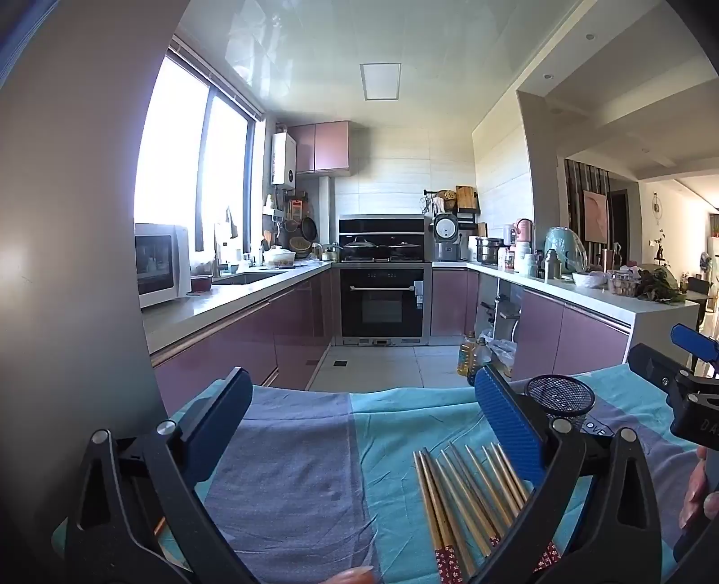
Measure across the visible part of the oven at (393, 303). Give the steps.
True span: about 80.5 cm
Edge pixels: (339, 303), (429, 303)
Span in the image = 429 - 339 = 90 px
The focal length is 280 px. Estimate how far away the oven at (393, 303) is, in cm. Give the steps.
Distance = focal length * true span / span in the image = 280 * 80.5 / 90 = 250.4 cm
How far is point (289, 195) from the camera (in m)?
2.659
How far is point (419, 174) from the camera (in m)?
2.722
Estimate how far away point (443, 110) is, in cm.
213.1
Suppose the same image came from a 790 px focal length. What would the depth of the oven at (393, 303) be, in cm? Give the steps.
Distance = focal length * true span / span in the image = 790 * 80.5 / 90 = 706.6 cm
